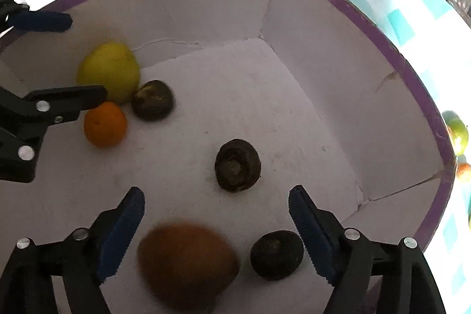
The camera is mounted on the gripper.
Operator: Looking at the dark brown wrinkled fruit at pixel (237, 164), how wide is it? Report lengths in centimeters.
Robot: I'd estimate 3.6 centimeters.
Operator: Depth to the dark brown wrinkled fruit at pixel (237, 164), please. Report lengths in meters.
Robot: Estimated at 0.170 meters.
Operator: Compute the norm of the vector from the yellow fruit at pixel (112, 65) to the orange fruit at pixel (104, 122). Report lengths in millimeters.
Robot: About 50 millimeters apart.
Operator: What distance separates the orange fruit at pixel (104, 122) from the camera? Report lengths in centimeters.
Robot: About 17.1 centimeters.
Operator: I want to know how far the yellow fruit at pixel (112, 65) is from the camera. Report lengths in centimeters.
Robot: I'd estimate 17.1 centimeters.
